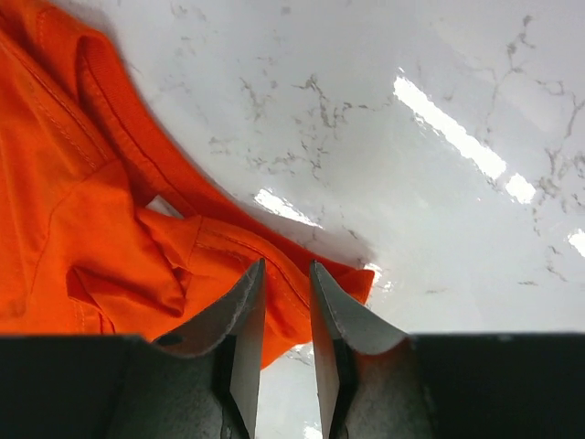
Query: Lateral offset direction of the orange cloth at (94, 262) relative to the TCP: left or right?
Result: Left
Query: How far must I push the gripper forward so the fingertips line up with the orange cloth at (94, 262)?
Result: 34 mm
